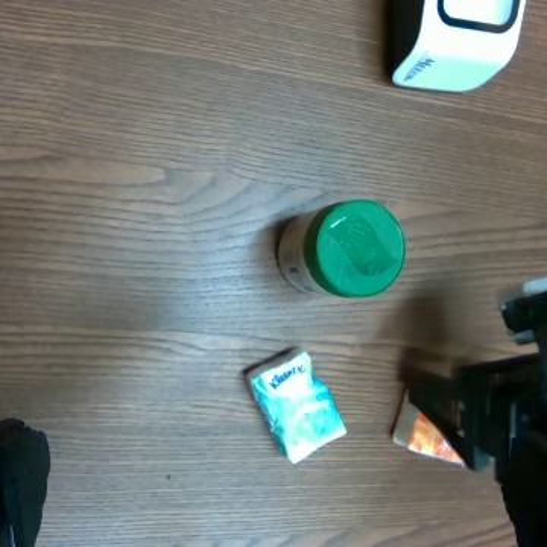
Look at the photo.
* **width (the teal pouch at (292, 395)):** 5.1 centimetres
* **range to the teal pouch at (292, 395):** 36.9 centimetres
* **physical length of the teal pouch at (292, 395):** 7.7 centimetres
